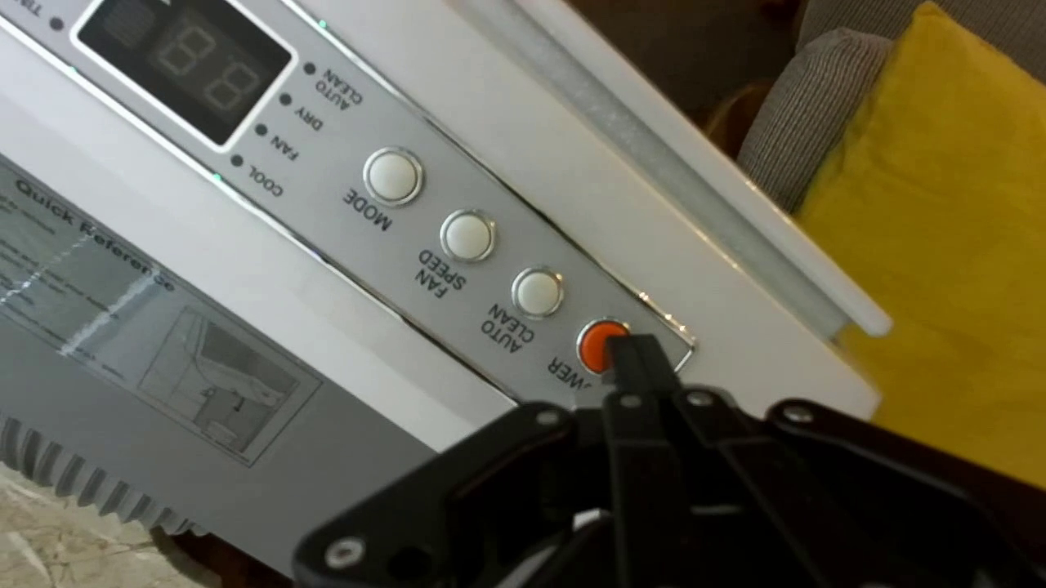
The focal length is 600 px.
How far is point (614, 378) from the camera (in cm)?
14.7
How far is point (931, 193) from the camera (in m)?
0.441
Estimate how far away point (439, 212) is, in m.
0.164
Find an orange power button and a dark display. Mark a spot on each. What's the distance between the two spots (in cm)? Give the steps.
Orange power button: pixel (596, 347), depth ≈ 17.7 cm
Dark display: pixel (188, 64), depth ≈ 14.8 cm
Gap in the image plane ≈ 12.7 cm
Depth gap = 17.7 - 14.8 = 2.9 cm
Total distance = √(gap in the image plane² + depth gap²) = √(12.7² + 2.9²) = 13.0 cm
